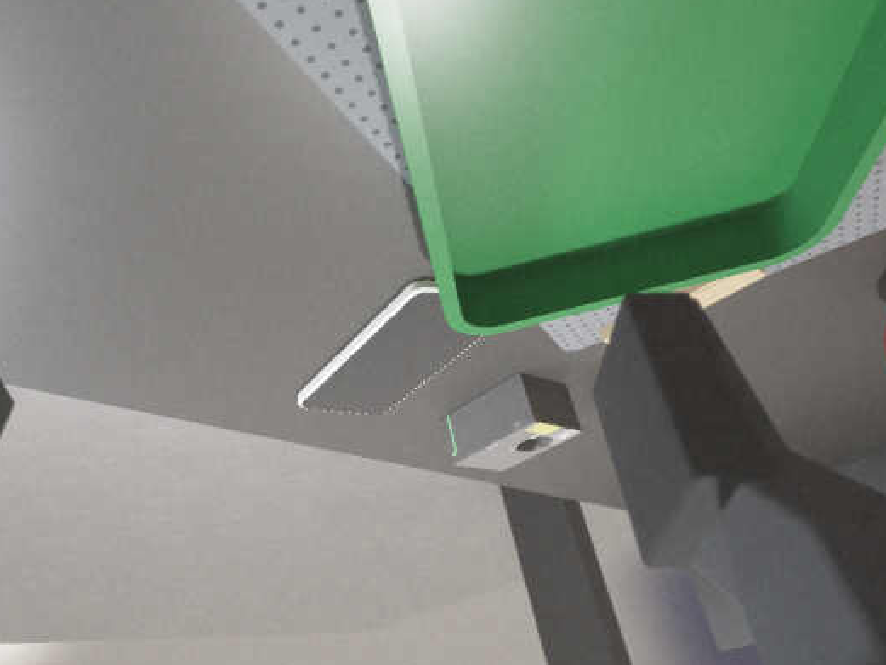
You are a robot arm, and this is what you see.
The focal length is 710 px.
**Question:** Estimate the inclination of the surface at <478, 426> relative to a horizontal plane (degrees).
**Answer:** 90 degrees

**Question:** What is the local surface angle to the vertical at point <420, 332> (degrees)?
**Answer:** 90 degrees

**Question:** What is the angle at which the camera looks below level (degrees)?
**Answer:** 29 degrees

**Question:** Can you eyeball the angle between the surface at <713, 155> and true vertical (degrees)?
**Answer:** 90 degrees

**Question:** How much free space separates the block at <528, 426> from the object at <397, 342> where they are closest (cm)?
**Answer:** 6.8 cm

